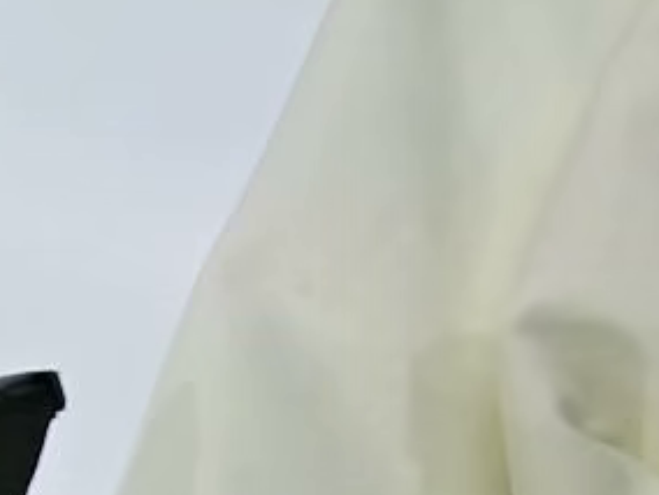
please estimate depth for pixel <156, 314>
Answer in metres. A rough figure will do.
0.17 metres
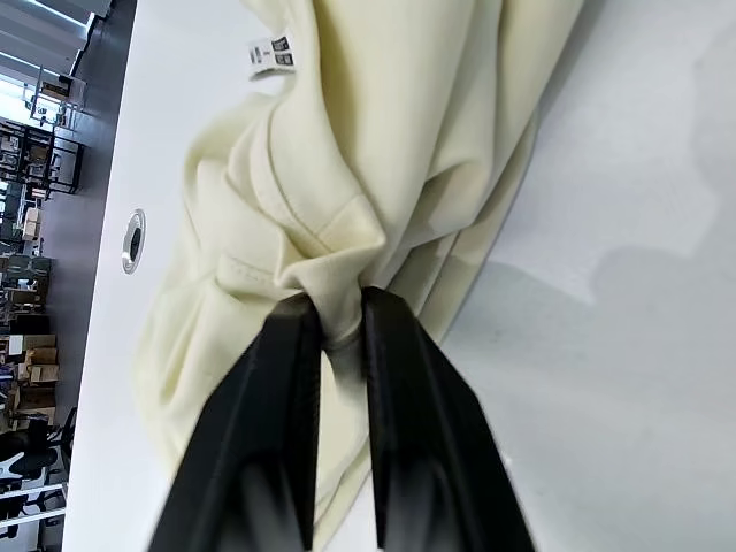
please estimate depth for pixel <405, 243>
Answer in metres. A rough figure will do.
0.10 metres
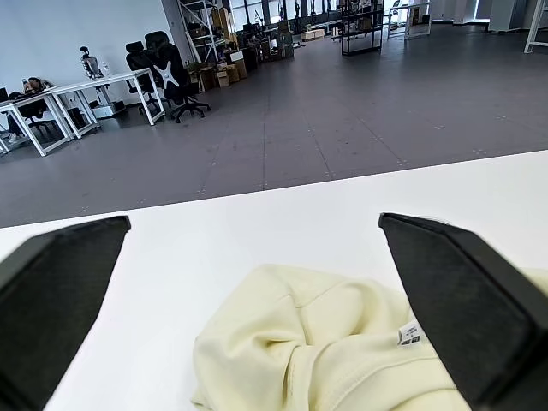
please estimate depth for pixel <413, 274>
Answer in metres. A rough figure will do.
0.08 metres
